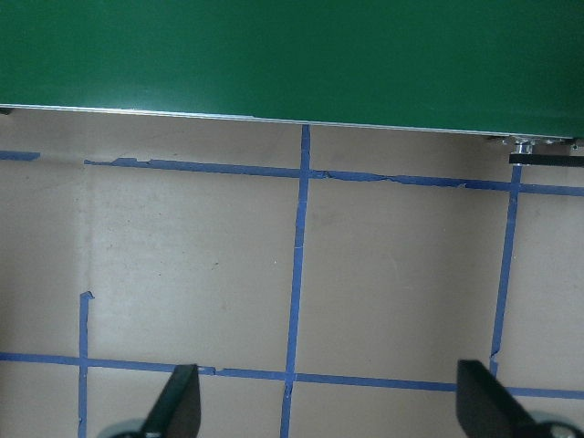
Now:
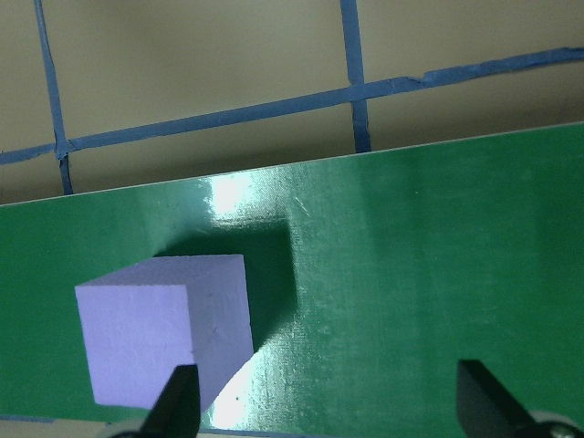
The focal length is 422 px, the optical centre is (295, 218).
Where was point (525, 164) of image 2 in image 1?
out of view
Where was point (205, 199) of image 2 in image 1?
out of view
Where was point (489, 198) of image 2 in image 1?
out of view
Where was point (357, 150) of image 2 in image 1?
out of view
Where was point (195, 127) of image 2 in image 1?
out of view
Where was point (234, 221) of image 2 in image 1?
out of view
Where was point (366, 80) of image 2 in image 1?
out of view
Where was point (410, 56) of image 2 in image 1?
out of view
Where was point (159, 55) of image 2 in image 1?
out of view
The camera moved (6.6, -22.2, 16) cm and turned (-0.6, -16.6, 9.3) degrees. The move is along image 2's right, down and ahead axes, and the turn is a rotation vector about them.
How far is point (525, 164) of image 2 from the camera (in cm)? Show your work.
Same point in image 1: out of view, so can't triangulate
Depth by eye ≈ 19.0 cm
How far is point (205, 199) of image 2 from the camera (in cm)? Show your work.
Same point in image 1: out of view, so can't triangulate
Depth by eye ≈ 23.8 cm
